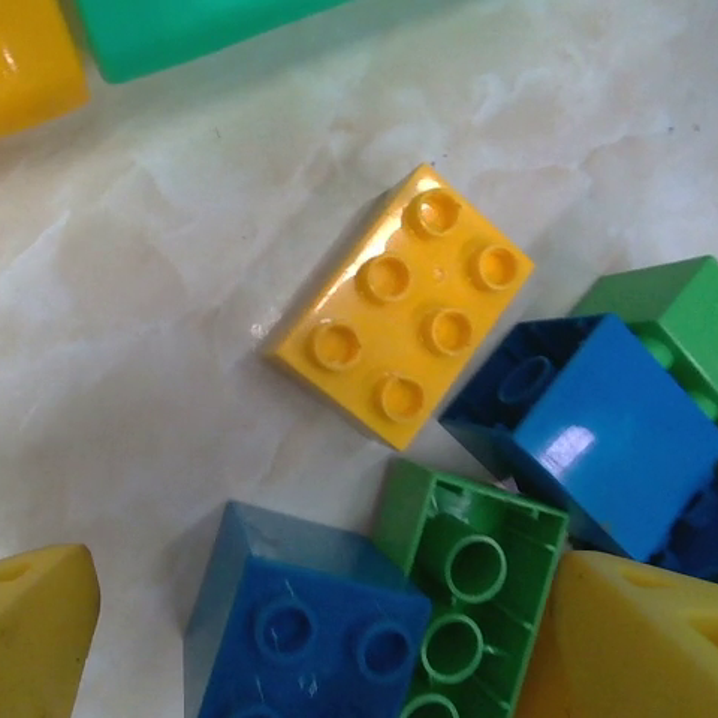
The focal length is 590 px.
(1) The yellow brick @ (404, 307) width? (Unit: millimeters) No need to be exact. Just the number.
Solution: 32
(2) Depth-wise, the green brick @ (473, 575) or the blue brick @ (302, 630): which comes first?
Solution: blue brick
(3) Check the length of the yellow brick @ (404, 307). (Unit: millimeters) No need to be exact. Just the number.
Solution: 47
